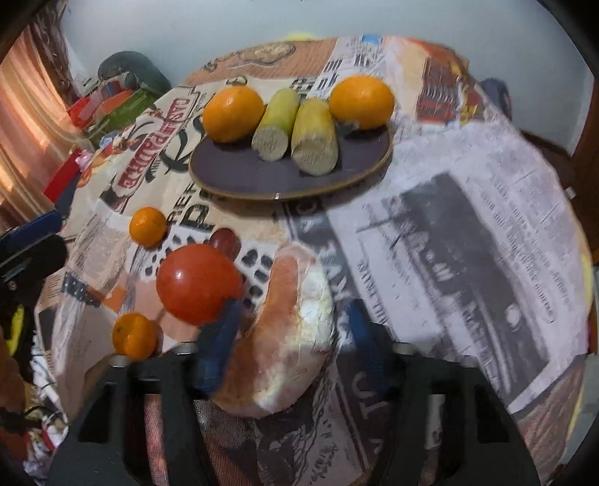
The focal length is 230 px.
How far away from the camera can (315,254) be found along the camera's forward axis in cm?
13.4

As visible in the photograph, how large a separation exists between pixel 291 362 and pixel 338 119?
0.20 meters

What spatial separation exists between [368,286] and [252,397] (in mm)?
87

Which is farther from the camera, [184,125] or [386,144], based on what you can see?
[184,125]

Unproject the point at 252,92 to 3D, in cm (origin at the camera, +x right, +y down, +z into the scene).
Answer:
(-4.0, -15.5, 19.2)

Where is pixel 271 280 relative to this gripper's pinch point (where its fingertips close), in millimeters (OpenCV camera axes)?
(-13, -18, 6)

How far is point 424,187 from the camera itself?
152 millimetres

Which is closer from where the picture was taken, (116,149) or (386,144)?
(386,144)

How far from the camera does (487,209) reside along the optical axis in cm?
13.0

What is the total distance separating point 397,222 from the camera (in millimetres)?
145

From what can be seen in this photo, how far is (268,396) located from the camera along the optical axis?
0.09 meters

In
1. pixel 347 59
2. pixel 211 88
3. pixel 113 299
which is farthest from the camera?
pixel 211 88

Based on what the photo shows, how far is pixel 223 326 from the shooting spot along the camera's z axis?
0.09 metres

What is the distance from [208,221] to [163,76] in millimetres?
1543

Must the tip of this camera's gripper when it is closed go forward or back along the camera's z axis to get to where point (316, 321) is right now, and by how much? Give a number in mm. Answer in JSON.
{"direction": "back", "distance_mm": 25}

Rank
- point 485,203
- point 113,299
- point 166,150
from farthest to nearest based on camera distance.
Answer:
point 166,150 > point 113,299 > point 485,203

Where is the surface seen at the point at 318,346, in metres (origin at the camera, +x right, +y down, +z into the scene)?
(0.012, 0.046, 0.100)

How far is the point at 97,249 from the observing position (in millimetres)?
204

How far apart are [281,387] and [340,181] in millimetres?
130

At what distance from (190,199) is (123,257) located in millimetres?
91

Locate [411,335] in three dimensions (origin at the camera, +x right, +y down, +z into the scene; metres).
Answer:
(0.065, 0.048, 0.108)

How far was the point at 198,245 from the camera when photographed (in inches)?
5.05

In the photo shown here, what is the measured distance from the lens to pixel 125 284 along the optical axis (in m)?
0.17

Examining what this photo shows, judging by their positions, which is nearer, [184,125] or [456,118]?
[456,118]

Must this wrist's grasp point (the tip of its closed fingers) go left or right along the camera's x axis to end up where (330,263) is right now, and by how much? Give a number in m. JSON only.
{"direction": "right", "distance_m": 0.022}

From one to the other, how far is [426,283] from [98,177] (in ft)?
1.47

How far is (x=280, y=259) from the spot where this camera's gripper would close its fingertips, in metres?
0.03
